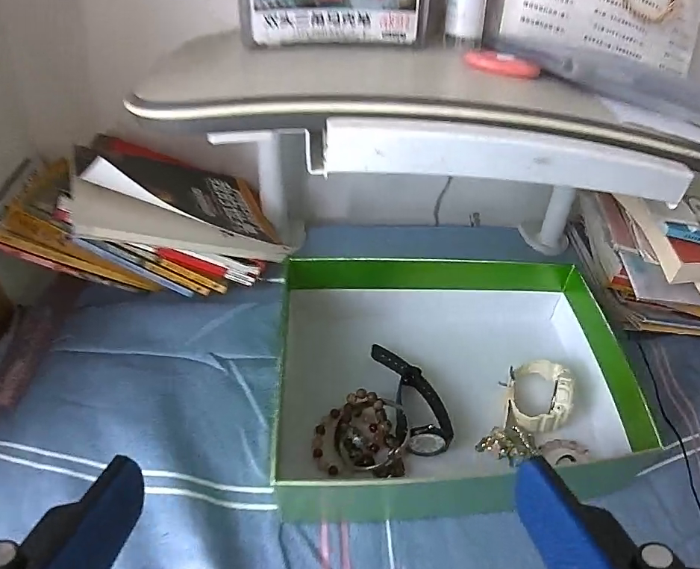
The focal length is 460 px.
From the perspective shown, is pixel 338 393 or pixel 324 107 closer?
pixel 324 107

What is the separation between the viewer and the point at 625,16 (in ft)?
1.052

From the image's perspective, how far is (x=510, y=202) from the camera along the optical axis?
1.973 feet

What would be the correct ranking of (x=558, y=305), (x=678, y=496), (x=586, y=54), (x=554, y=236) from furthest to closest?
(x=554, y=236) > (x=558, y=305) > (x=678, y=496) > (x=586, y=54)

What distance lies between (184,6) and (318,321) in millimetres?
360

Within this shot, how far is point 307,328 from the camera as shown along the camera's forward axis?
0.410 metres

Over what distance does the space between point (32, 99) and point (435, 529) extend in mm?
615

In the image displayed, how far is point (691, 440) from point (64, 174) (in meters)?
0.719

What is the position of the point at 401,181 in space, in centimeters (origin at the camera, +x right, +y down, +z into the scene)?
(6.6, -13.1, 57.6)

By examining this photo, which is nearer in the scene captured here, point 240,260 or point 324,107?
point 324,107

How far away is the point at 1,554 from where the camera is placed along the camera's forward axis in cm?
5.4

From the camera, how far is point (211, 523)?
283 millimetres

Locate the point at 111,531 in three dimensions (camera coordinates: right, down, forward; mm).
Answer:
(-53, 53, 81)

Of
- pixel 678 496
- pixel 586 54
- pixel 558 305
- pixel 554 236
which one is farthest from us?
pixel 554 236

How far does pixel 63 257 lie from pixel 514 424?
454 mm

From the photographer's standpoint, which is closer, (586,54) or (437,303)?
(586,54)

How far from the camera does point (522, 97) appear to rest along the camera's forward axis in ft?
0.842

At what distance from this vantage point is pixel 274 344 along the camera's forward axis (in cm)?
41.5

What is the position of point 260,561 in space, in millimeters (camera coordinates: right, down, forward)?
(-60, 188, 268)

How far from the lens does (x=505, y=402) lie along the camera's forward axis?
359 millimetres

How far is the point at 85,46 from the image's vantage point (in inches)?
15.90

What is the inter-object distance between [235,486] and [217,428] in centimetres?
5.5

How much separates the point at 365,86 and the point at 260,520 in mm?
291
